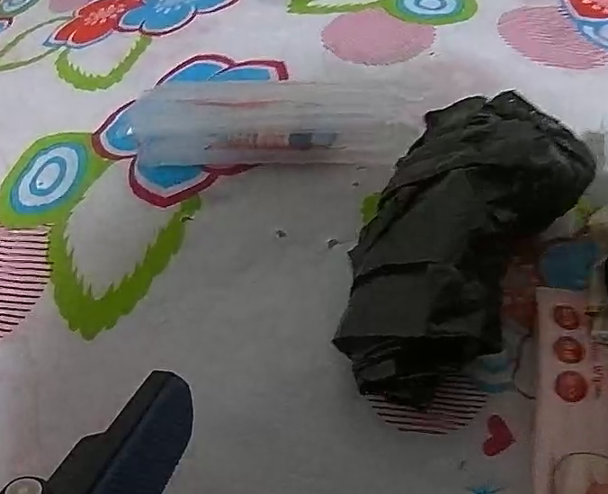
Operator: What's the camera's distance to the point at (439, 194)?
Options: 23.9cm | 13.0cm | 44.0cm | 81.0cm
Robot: 13.0cm
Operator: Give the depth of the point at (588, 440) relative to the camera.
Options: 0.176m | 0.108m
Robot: 0.108m
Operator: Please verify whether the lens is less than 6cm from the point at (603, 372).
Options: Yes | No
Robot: No
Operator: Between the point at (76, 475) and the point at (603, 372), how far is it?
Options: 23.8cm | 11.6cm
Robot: 11.6cm
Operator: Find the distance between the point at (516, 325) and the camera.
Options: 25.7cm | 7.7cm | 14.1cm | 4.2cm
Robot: 14.1cm
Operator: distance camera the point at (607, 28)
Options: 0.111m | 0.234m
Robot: 0.234m
